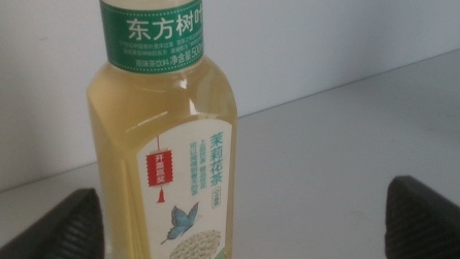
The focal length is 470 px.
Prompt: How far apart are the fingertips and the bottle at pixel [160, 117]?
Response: 0.074 metres.

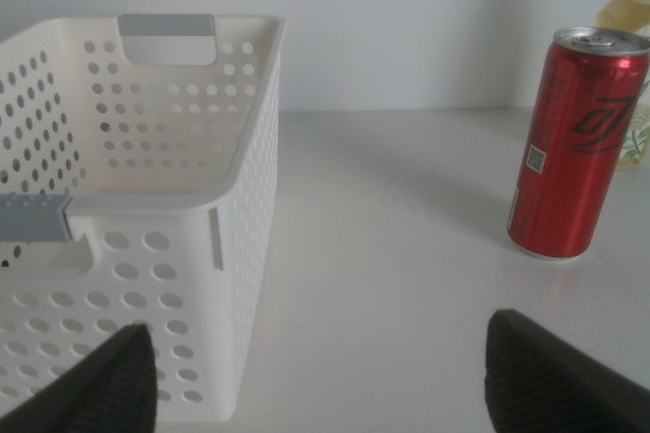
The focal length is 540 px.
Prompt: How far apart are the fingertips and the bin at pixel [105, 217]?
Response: 0.102 metres.

